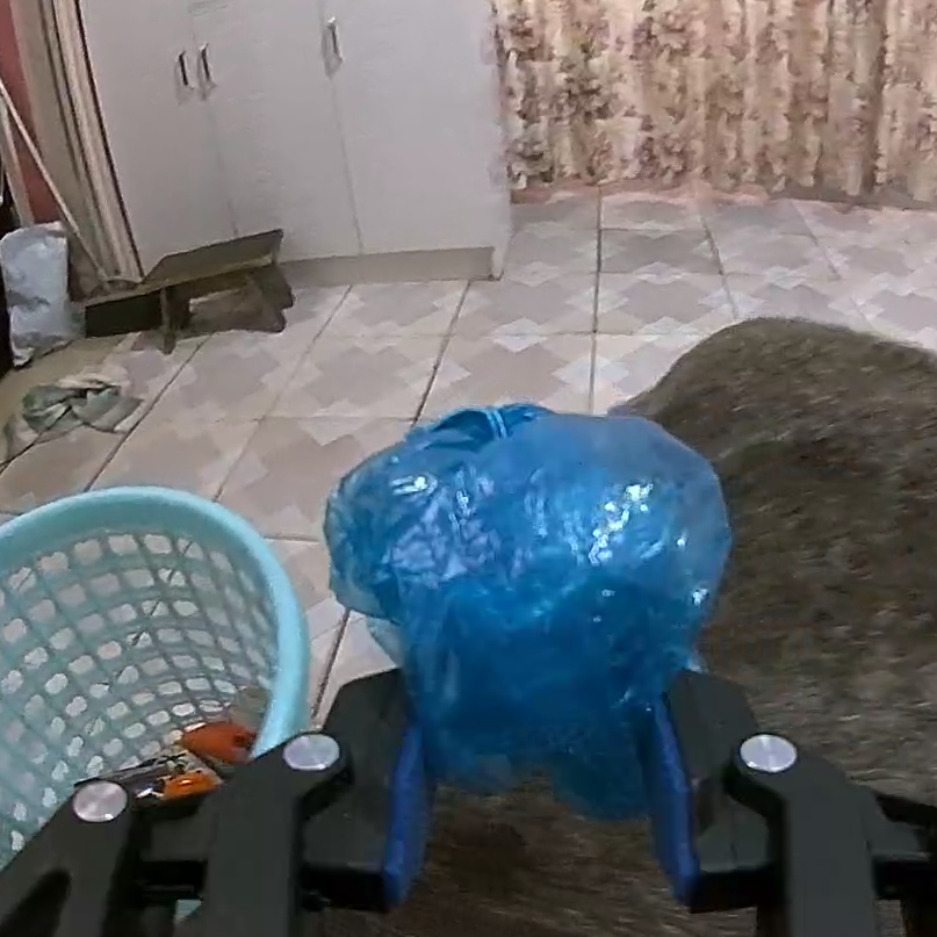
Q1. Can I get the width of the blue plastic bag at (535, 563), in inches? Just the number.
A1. 2.2

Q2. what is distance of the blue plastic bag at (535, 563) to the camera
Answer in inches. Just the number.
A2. 3.5

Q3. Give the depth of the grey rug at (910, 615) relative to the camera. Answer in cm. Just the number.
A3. 24.3

